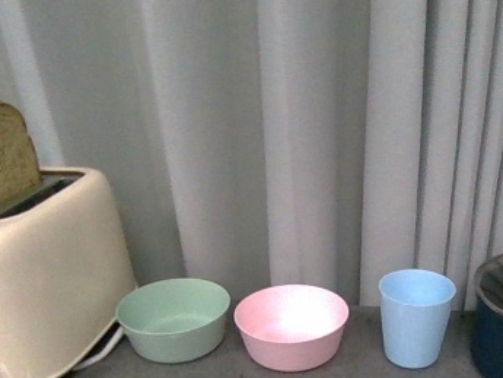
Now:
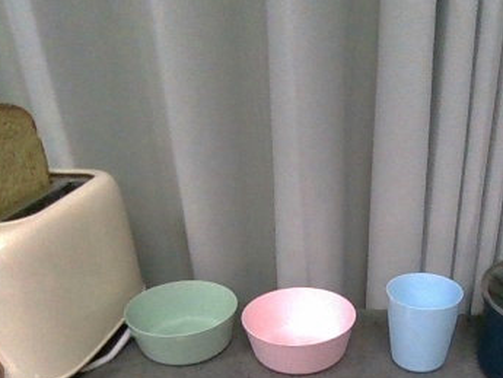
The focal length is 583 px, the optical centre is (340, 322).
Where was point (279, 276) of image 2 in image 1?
[272, 273]
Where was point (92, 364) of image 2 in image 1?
[84, 362]
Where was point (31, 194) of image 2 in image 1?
[21, 192]
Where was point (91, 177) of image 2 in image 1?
[82, 175]
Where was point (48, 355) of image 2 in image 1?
[39, 354]
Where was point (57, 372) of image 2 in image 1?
[49, 371]
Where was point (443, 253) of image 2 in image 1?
[436, 249]
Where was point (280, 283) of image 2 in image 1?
[273, 280]
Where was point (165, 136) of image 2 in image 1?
[156, 133]
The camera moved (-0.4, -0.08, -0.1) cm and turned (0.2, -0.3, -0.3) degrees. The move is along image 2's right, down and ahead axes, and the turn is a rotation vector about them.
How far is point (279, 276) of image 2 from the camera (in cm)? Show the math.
Match in image 1: (272, 273)
Lens distortion: small
With the camera's turn undone = (272, 273) rotated by (-0.2, 0.3, 0.3) degrees = (275, 275)
Parallax in x = 275 - 279 = -4 px, too small to triangulate
Estimated depth: about 69.8 cm
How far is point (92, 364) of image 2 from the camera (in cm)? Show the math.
Match in image 1: (84, 362)
Lens distortion: small
With the camera's turn undone = (84, 362) rotated by (-0.2, 0.3, 0.3) degrees = (87, 363)
Parallax in x = 87 - 92 = -5 px, too small to triangulate
Estimated depth: about 59.0 cm
